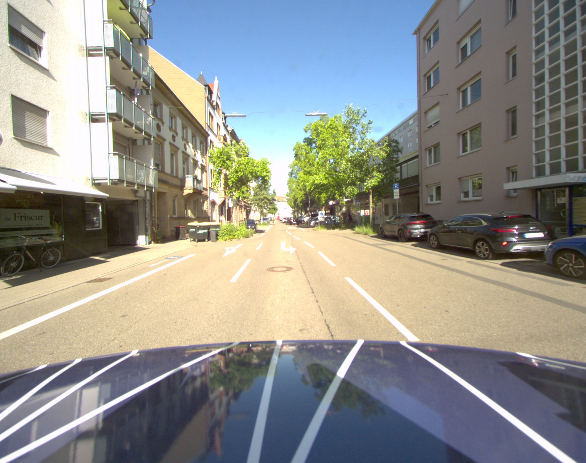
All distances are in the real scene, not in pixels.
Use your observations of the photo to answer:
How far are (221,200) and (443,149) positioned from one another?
79.5 feet

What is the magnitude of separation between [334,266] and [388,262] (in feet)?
6.77

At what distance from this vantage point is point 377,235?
18.6 metres

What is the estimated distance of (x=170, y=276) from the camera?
285 inches

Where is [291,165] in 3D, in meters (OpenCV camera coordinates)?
(-0.75, -18.21, 65.18)

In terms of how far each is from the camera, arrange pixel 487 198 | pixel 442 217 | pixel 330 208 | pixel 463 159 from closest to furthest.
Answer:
pixel 487 198 < pixel 463 159 < pixel 442 217 < pixel 330 208

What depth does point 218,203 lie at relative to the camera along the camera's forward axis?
99.9 feet

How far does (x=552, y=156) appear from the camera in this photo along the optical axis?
10977 mm

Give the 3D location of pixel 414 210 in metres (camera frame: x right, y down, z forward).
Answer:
(13.97, -2.47, 28.59)

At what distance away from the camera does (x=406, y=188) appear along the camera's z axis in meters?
21.4

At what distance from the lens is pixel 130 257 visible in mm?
10779

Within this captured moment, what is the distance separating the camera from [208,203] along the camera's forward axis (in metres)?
26.2

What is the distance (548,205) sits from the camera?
11.1 meters

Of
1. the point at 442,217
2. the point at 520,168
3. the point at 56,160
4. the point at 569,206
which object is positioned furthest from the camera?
the point at 442,217

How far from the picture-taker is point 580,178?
874 cm

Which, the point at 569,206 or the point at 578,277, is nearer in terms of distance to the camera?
the point at 578,277

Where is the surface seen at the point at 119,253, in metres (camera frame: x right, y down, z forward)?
(-8.73, 1.10, 11.62)

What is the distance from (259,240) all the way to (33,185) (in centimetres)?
1279

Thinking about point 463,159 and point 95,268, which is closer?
point 95,268

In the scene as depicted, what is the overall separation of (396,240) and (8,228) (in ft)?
56.7

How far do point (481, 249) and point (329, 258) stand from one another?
4936 mm

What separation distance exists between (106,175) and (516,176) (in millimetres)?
18678

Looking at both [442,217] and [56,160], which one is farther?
[442,217]
